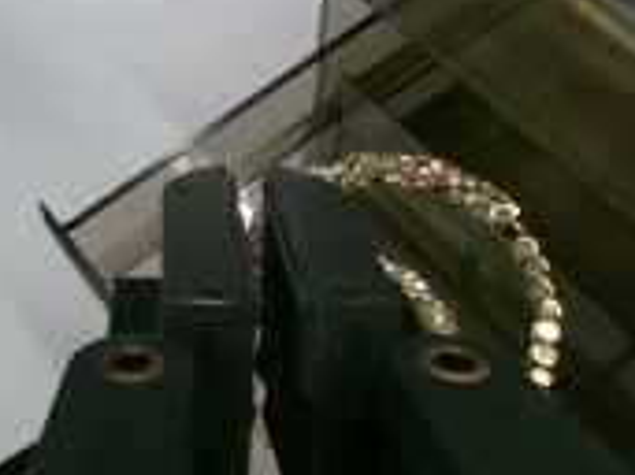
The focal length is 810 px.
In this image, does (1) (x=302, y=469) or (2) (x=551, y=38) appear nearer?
(1) (x=302, y=469)

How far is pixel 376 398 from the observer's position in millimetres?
77

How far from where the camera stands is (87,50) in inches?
9.29

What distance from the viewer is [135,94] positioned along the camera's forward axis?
229mm

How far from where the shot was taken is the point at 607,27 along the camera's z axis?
0.372ft

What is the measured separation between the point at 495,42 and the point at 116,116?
5.00 inches

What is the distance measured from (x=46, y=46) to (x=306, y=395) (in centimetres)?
19.1

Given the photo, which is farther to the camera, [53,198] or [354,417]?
[53,198]

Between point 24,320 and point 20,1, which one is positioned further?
point 20,1

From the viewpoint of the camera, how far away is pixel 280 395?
0.285 feet

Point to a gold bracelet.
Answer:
[488, 231]

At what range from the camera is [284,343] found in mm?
87

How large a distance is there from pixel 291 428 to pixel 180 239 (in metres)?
0.023

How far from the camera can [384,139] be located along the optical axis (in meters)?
0.172

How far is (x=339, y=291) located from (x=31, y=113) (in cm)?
17.3

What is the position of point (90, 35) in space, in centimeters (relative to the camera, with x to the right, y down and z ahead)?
(-7.0, -6.3, 23.9)

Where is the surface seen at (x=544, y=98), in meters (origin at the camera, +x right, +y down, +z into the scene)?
(0.034, -0.022, 0.130)

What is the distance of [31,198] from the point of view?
8.26 inches
